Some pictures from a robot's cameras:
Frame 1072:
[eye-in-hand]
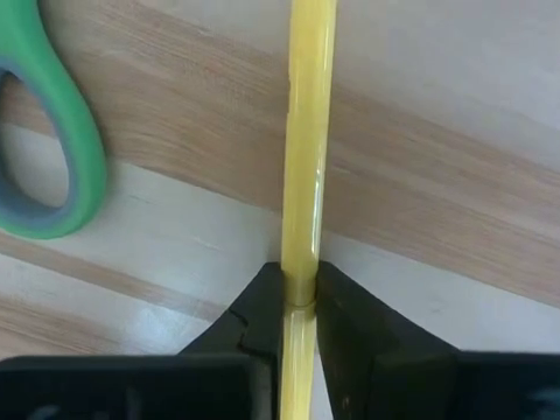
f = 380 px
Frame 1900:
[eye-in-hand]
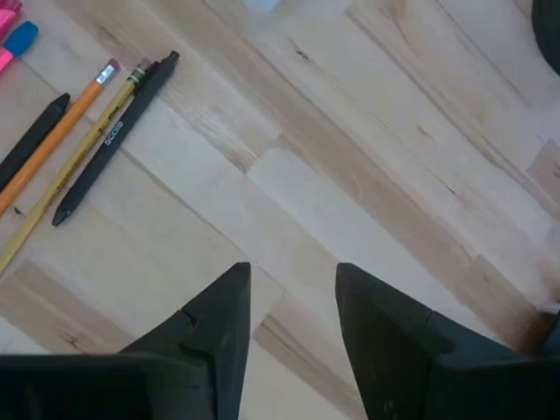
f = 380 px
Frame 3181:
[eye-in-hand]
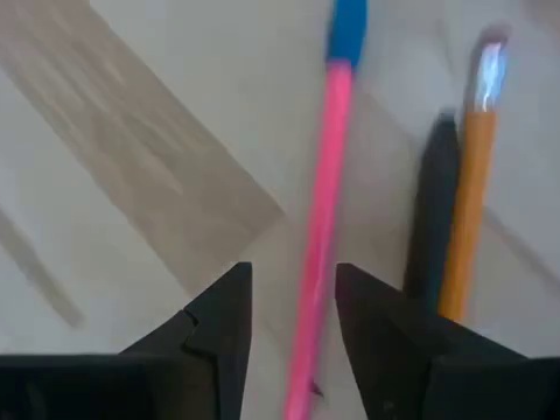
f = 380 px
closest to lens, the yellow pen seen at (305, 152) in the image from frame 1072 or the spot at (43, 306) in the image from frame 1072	The yellow pen seen at (305, 152) in the image from frame 1072.
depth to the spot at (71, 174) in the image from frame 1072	8.3 centimetres.
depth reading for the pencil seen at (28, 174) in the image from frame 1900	23.9 centimetres.
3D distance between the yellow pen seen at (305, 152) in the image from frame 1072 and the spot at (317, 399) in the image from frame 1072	8.0 centimetres.
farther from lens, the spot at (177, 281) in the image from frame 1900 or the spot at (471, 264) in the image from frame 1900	The spot at (471, 264) in the image from frame 1900.
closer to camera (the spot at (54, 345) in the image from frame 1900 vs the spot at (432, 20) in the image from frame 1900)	The spot at (54, 345) in the image from frame 1900.
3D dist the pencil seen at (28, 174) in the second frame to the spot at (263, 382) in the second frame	21.9 centimetres.
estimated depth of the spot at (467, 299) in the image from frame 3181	11.3 centimetres.
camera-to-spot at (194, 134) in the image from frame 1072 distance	8.5 centimetres.
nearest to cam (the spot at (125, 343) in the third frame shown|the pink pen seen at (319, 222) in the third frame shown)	The pink pen seen at (319, 222) in the third frame shown.
